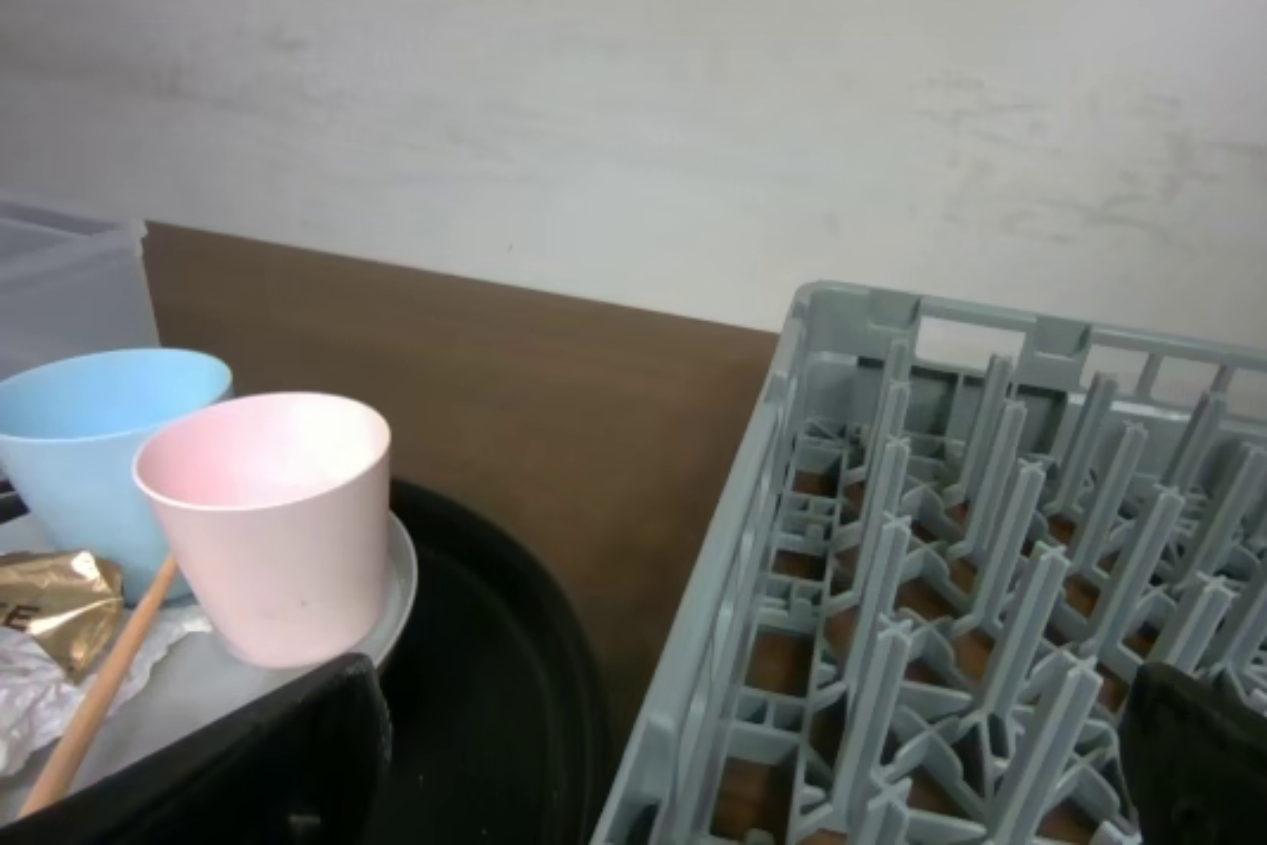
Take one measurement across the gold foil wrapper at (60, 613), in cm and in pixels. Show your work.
True span ~ 4.0 cm
Opposite edges: (60, 551), (60, 665)
Span in pixels = 665 - 551 = 114 px
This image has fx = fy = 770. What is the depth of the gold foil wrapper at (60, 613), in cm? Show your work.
Distance = focal length * true span / span in pixels = 770 * 4.0 / 114 = 27.0 cm
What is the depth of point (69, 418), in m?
0.293
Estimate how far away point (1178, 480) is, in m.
0.416
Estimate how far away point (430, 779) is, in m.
0.262
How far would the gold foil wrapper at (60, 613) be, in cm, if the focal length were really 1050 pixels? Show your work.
Distance = focal length * true span / span in pixels = 1050 * 4.0 / 114 = 36.8 cm
